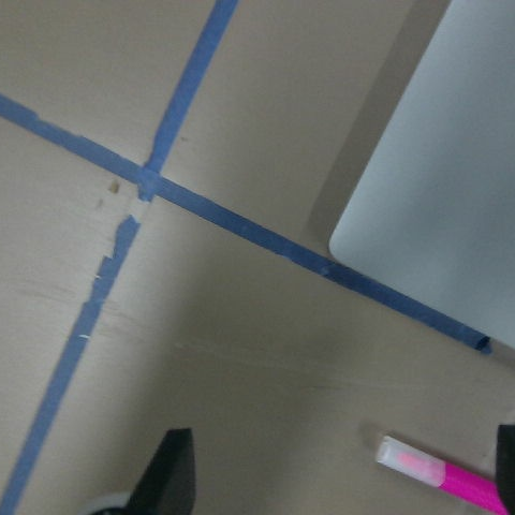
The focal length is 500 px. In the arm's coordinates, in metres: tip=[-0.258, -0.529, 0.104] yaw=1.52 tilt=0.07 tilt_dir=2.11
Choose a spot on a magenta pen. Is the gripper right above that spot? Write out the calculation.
Magenta pen: pixel (399, 456)
Spot straight below the gripper: (314, 348)
Error right in the image ≈ 0.045 m
Error up in the image ≈ -0.061 m
Image right, in the arm's axes = (cos(yaw), sin(yaw)) = (cos(1.52), sin(1.52)) = (0.051, 0.999)
Image up, in the arm's axes = (-sin(yaw), cos(yaw)) = (-0.999, 0.051)
Move = error right × image right + error up × image up = 0.045 × (0.051, 0.999) + (-0.061) × (-0.999, 0.051) = (0.063, 0.042) m
Goal = tip + move = (-0.258, -0.529) + (0.063, 0.042) = (-0.195, -0.487) m
Length of the move = √(0.063² + 0.042²) = 0.076 m
Lined up (within 0.02 m)? 0.076 ≥ 0.02, so no
